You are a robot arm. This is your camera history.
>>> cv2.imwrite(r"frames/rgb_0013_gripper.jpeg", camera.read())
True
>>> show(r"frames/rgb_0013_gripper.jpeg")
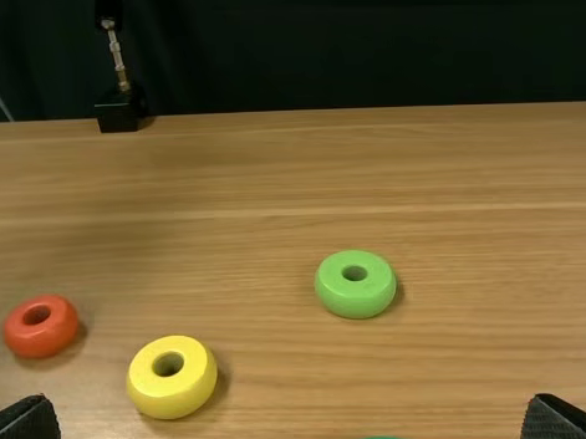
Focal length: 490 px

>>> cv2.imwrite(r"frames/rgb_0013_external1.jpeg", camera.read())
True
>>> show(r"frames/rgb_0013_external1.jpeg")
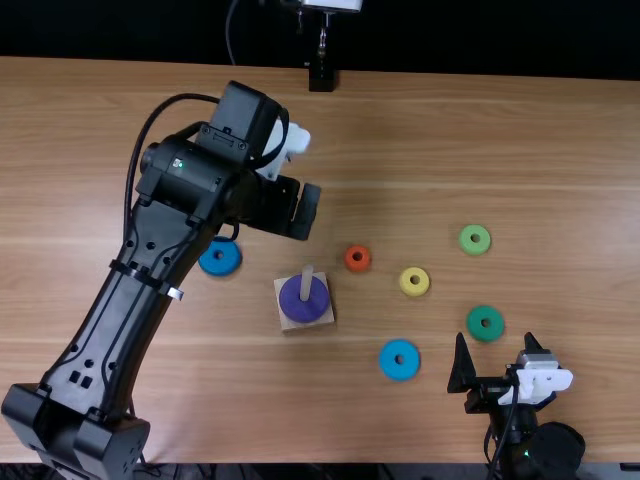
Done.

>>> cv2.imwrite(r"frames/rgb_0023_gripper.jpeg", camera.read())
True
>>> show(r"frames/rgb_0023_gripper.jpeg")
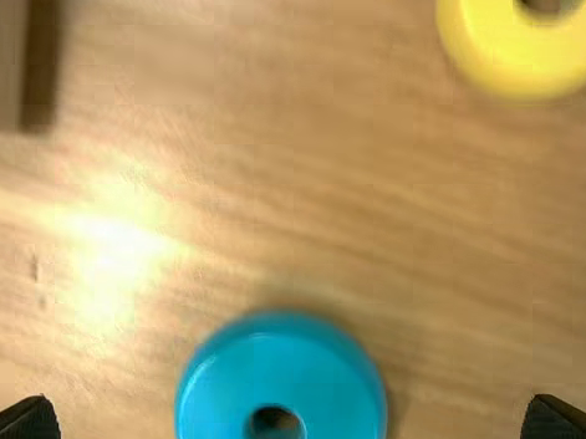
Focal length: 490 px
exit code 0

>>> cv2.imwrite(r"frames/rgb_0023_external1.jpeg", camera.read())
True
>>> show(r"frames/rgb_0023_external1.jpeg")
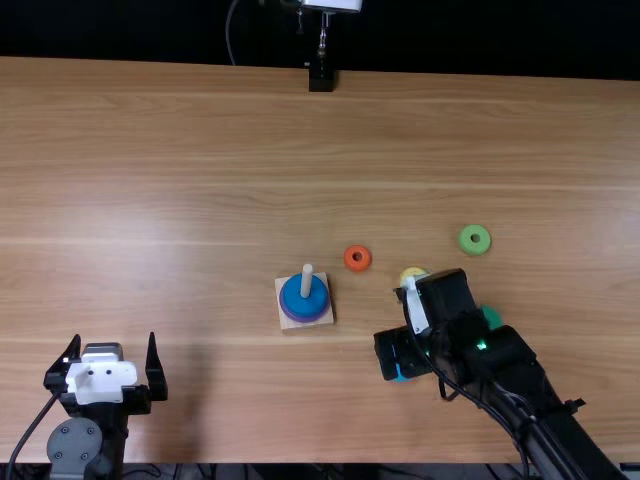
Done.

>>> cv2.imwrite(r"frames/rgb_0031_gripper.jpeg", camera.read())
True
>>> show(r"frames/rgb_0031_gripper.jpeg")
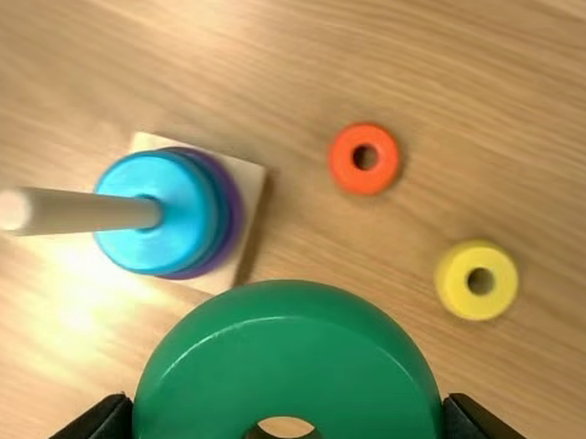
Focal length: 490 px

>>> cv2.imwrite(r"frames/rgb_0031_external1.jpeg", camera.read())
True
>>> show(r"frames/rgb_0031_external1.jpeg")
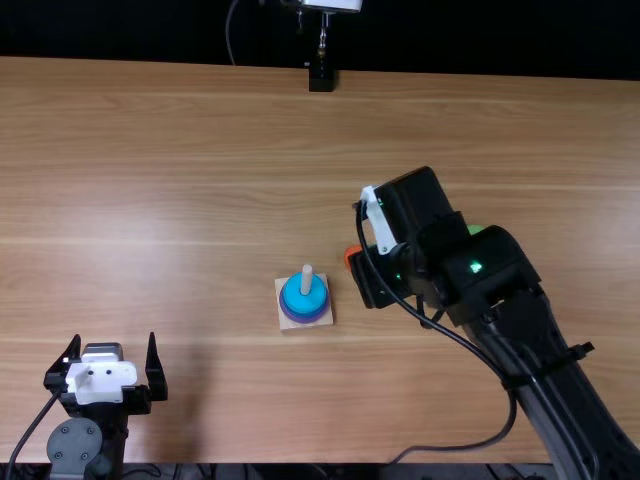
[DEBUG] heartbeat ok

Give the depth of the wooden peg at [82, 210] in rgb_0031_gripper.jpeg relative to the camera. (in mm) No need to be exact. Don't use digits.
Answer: One hundred fifty-eight millimetres.
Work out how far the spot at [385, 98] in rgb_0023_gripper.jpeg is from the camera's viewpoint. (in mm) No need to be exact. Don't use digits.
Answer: One hundred forty-two millimetres.
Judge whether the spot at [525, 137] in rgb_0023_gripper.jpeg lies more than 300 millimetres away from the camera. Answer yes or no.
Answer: No.
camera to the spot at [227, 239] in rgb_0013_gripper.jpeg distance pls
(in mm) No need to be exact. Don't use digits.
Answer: Three hundred eighty-eight millimetres.
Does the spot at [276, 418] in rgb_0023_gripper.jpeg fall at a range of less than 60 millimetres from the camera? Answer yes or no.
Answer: No.
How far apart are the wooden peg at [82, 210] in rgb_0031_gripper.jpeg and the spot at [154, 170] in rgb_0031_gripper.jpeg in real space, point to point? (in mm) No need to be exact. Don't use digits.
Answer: Seventy-four millimetres.
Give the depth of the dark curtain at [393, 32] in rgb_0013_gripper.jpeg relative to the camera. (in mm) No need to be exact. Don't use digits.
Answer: Six hundred twenty-four millimetres.
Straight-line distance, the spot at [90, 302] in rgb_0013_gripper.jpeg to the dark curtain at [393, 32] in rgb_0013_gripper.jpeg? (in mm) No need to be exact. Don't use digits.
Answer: Four hundred ninety-four millimetres.
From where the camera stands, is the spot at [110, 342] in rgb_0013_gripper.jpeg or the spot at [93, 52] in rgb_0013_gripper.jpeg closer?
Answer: The spot at [110, 342] in rgb_0013_gripper.jpeg.
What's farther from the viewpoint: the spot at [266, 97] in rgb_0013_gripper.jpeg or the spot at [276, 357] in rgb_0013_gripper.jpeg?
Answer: The spot at [266, 97] in rgb_0013_gripper.jpeg.
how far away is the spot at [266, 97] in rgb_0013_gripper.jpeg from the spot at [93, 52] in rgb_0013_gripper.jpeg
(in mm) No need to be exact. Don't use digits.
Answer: Two hundred forty millimetres.
